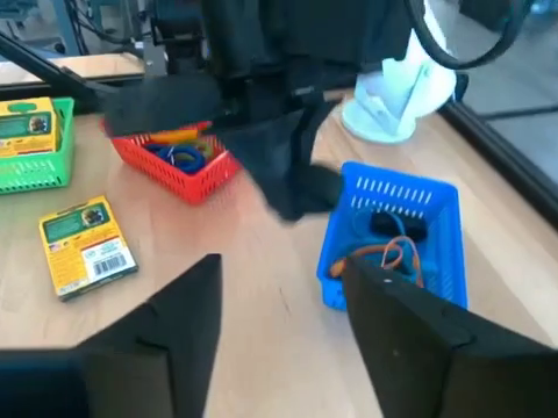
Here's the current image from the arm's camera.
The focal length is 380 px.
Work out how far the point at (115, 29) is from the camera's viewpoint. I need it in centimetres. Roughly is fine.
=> Around 227 cm
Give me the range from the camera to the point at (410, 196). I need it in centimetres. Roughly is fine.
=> Around 40 cm
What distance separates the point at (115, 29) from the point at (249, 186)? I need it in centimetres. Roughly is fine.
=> Around 235 cm
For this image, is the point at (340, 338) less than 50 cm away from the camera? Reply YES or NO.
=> YES
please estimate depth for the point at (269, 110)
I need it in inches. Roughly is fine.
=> Around 8 in
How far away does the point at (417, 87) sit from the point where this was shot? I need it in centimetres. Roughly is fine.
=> Around 46 cm
